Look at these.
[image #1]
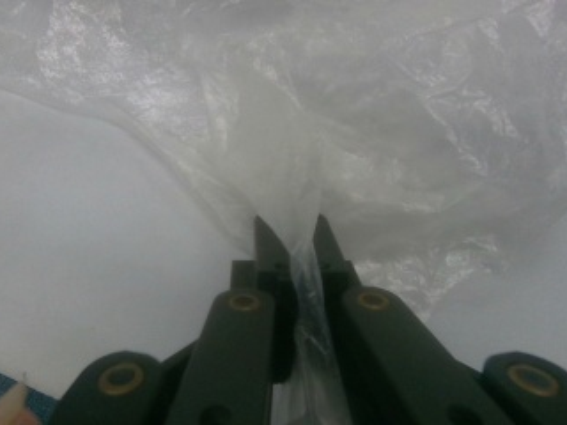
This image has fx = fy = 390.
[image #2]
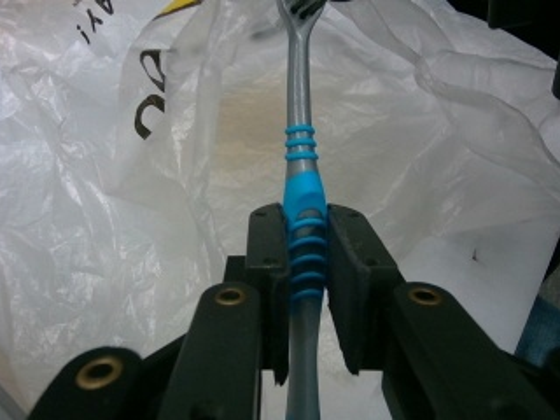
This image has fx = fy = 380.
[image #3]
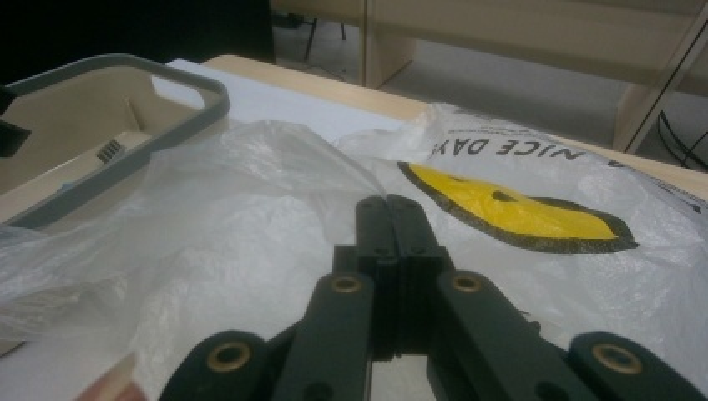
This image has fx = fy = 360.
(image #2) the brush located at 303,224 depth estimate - 102 mm.
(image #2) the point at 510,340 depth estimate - 245 mm.
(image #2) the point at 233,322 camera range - 64 mm.
